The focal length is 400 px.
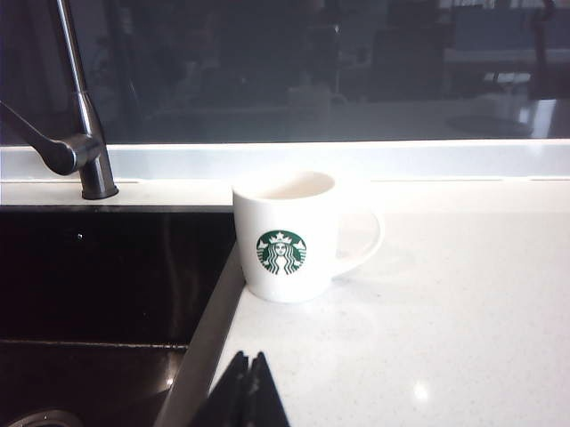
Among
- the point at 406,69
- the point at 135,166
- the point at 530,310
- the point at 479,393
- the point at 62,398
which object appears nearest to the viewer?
the point at 479,393

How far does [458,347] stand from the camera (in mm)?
275

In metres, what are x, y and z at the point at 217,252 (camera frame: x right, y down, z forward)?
(-0.073, 0.041, 0.409)

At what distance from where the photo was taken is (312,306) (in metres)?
0.322

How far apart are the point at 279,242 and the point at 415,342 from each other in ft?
0.387

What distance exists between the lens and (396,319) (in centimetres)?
30.3

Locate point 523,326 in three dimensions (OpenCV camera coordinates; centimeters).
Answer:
(16.8, 8.2, 29.4)

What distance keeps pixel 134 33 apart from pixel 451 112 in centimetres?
46.9

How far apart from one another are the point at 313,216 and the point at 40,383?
220 millimetres

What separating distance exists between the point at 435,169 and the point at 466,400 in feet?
1.371

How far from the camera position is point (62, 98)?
617 millimetres

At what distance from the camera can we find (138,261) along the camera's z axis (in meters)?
0.405

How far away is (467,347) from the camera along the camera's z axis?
0.902ft

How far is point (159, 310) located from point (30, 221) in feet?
0.880

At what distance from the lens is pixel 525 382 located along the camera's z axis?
24.5cm

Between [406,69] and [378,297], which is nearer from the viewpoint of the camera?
[378,297]

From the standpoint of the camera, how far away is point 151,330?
1.042ft

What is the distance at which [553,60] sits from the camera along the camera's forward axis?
55.6 centimetres

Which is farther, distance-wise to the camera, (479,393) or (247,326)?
(247,326)

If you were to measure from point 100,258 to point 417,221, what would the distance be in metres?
0.348

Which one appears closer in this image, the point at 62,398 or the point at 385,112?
the point at 62,398

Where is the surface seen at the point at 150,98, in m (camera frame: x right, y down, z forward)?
(-0.210, -0.172, 0.613)

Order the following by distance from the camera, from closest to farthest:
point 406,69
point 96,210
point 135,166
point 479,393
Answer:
point 479,393, point 96,210, point 406,69, point 135,166
